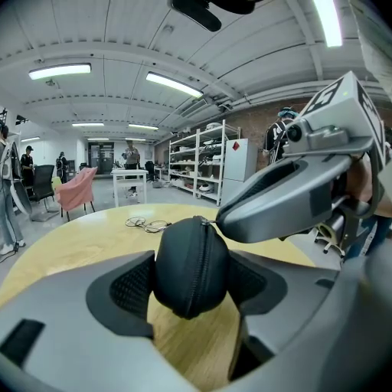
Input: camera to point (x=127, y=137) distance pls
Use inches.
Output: Somewhere near 210.4in.
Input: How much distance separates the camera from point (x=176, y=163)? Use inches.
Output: The camera is 170.8in from point (x=176, y=163).
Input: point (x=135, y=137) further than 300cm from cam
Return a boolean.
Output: true
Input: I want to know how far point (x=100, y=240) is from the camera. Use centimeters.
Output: Its depth is about 19.9cm.
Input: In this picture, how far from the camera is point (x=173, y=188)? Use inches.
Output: The depth is 179.8in.
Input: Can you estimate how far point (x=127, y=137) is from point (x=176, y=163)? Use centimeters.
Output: The distance is about 372.4cm.
